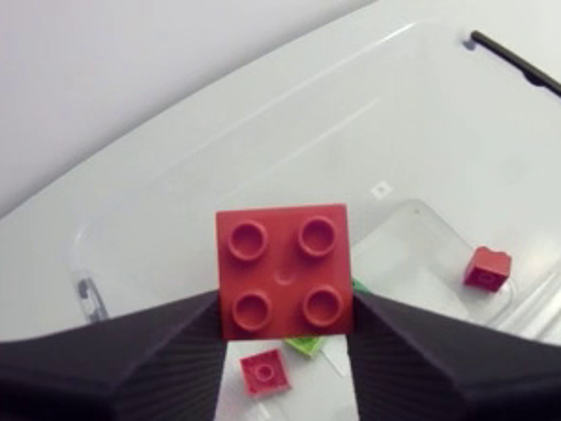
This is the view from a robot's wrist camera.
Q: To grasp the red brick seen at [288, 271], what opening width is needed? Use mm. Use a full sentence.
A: To grasp the red brick seen at [288, 271], the gripper must open about 32mm.
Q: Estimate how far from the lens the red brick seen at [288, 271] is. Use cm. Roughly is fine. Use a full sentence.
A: The red brick seen at [288, 271] is at a depth of 10cm.
